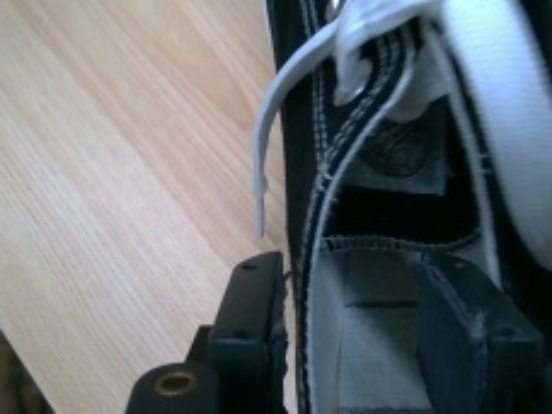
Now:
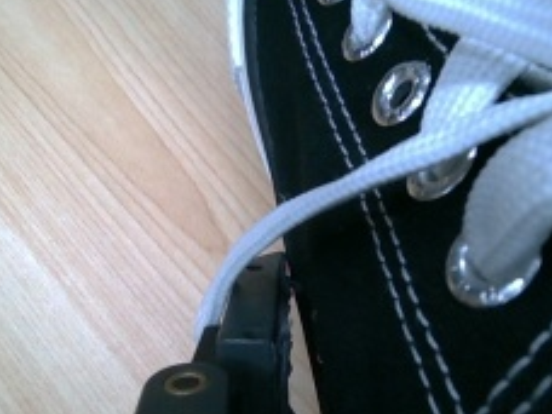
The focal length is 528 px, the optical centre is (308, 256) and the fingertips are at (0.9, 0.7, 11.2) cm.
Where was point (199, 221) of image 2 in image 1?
[236, 105]
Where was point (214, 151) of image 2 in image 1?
[245, 52]
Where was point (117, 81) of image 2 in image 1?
[180, 6]
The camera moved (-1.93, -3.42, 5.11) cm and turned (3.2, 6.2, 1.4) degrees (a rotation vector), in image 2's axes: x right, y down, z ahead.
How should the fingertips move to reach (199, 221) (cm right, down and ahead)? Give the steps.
In image 1: (236, 105)
Lens distortion: small
Without the rotation = (236, 105) rotated by (-3.2, -6.2, -1.4) degrees = (175, 136)
Shift in y = 136 - 221 = -85 px
Pixels from centre = 136 - 256 = -120 px
Depth = (focal length * move down - pixels from centre * move ahead) / shift = (528 * (-3.42) - (-120) * 5.11) / (-85) = (-1805.76 - (-613.2)) / (-85) = -1192.56 / (-85) = 14.0 cm
Right of the camera = (x - centre x) * depth / focal length = (199 - 308) * 14.0 / 528 = -2.9 cm
Down from the camera = (y - centre y) * depth / focal length = (221 - 256) * 14.0 / 528 = -0.9 cm
From the fingertips = (right, down, depth) - fingertips = (-2.9, -0.9, 14.0) - (0.9, 0.7, 11.2) = (-3.8, -1.6, 2.8) cm
If I closed now, would that point be between the fingertips? no
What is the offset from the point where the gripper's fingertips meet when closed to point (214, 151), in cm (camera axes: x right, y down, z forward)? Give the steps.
In image 1: (245, 52)
Lens distortion: small
Without the rotation = (245, 52) rotated by (-3.2, -6.2, -1.4) degrees = (183, 84)
Shift in y = 84 - 151 = -67 px
Pixels from centre = 84 - 256 = -172 px
Depth = (focal length * move down - pixels from centre * move ahead) / shift = (528 * (-3.42) - (-172) * 5.11) / (-67) = (-1805.76 - (-878.92)) / (-67) = -926.84 / (-67) = 13.8 cm
Right of the camera = (x - centre x) * depth / focal length = (214 - 308) * 13.8 / 528 = -2.5 cm
Down from the camera = (y - centre y) * depth / focal length = (151 - 256) * 13.8 / 528 = -2.7 cm
From the fingertips = (right, down, depth) - fingertips = (-2.5, -2.7, 13.8) - (0.9, 0.7, 11.2) = (-3.4, -3.4, 2.6) cm
If I closed now, would that point be between the fingertips? no
